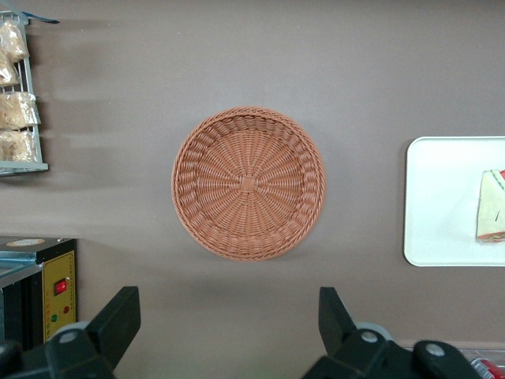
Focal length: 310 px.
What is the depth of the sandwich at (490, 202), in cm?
64.2
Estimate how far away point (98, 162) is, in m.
0.644
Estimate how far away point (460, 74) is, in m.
0.608
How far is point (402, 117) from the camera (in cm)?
61.7
